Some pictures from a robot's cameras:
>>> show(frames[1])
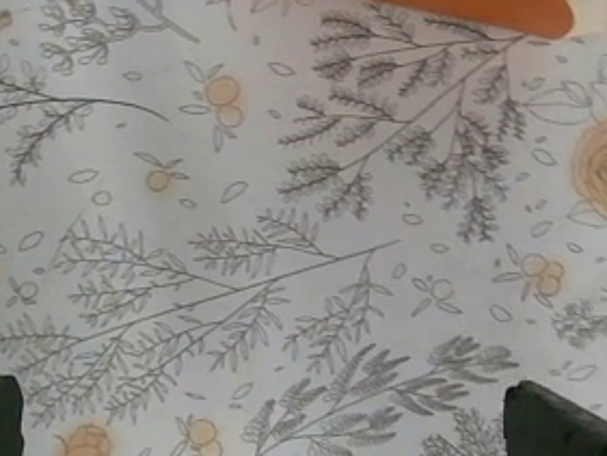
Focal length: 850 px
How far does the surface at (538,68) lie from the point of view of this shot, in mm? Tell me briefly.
Close to 336 mm.

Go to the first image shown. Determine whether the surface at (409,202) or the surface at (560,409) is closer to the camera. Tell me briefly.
Should be the surface at (560,409).

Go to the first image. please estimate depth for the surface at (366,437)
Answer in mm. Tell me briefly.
Approximately 317 mm.

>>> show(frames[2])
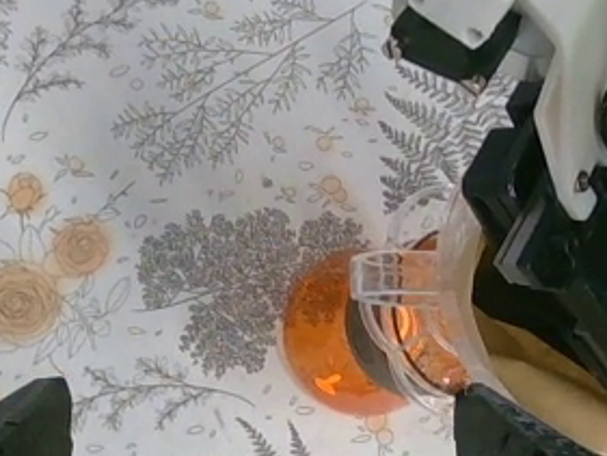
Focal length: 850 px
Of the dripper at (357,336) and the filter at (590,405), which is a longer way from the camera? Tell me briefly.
It would be the dripper.

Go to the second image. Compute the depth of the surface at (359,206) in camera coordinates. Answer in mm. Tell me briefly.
It's roughly 478 mm from the lens.

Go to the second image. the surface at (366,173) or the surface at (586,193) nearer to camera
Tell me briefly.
It's the surface at (586,193).

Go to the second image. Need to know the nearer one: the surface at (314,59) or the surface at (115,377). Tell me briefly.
That would be the surface at (115,377).

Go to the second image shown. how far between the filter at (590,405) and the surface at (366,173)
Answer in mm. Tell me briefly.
The distance is about 247 mm.

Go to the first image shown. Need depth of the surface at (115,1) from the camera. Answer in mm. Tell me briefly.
It's about 331 mm away.

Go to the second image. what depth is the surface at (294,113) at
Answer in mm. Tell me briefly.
Around 477 mm.

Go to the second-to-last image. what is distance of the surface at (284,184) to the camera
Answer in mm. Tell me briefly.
Roughly 326 mm.

